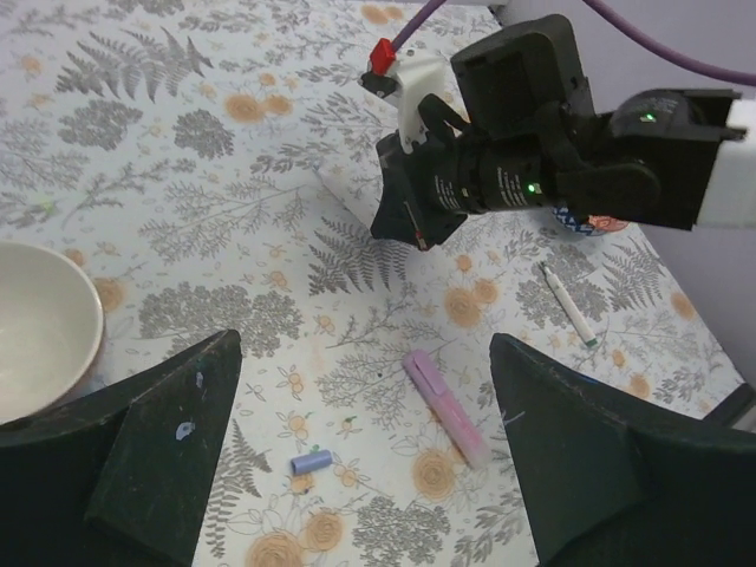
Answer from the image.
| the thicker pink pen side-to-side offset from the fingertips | Right by 2.8 inches. |
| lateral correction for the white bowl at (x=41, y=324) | Left. |
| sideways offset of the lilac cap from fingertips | Left by 1.7 inches. |
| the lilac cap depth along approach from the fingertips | 1.7 inches. |
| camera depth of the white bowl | 12.4 inches. |
